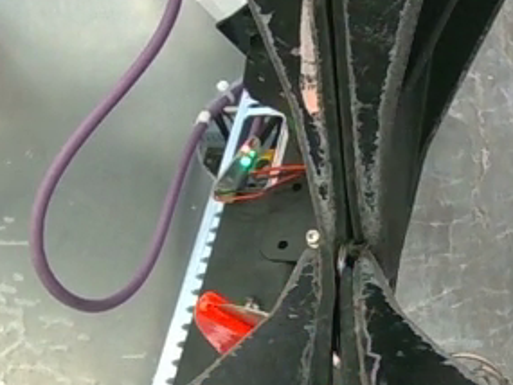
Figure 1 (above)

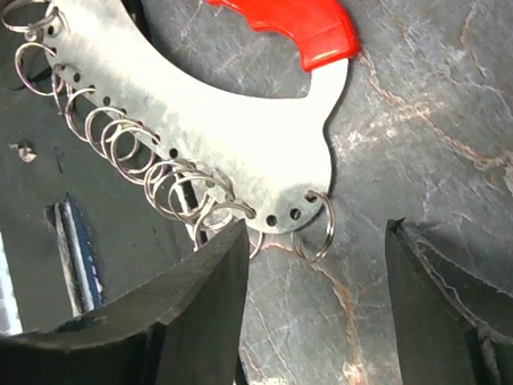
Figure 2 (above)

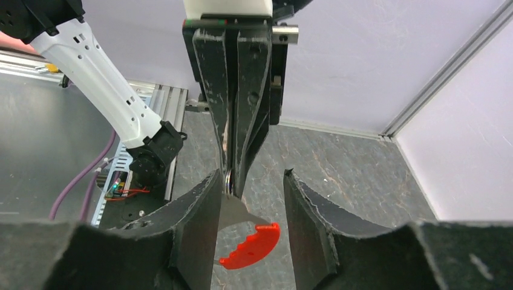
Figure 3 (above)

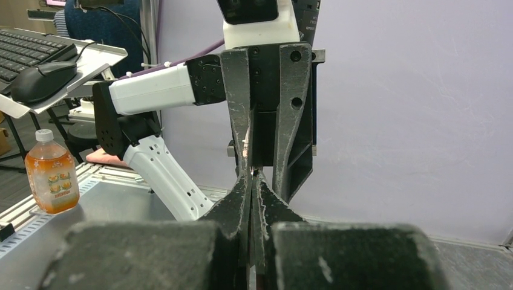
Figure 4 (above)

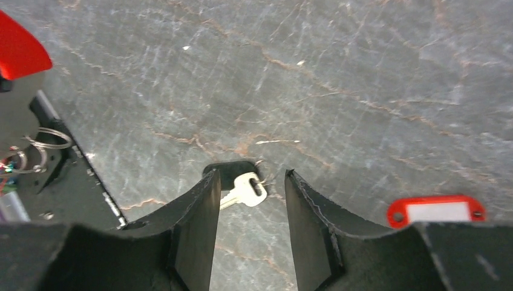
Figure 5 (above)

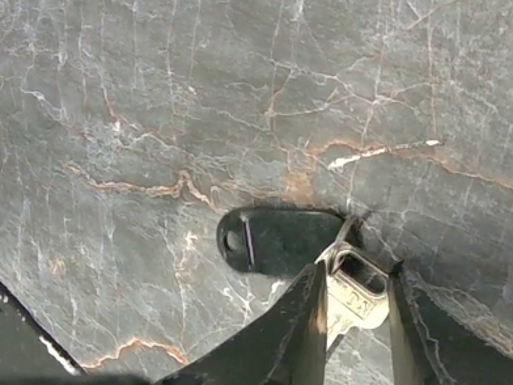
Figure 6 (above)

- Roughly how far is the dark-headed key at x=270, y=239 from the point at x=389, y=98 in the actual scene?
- approx. 0.057 meters
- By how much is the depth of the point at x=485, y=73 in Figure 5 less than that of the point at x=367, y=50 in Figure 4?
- 0.436 meters
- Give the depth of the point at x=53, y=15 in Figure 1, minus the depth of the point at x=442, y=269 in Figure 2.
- 0.566 meters
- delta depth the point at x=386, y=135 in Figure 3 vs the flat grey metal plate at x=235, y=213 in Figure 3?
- approx. 0.728 meters
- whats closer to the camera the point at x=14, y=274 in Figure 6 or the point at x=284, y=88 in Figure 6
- the point at x=284, y=88 in Figure 6
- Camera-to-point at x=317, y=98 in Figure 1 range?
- approx. 0.138 meters
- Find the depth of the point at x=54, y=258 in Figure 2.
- approx. 0.236 meters
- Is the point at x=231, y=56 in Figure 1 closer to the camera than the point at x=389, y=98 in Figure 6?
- no
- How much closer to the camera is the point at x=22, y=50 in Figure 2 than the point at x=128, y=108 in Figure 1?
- 0.343 meters
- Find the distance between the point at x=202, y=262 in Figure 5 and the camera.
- approx. 0.090 meters
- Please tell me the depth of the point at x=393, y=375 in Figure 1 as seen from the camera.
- approx. 0.085 meters
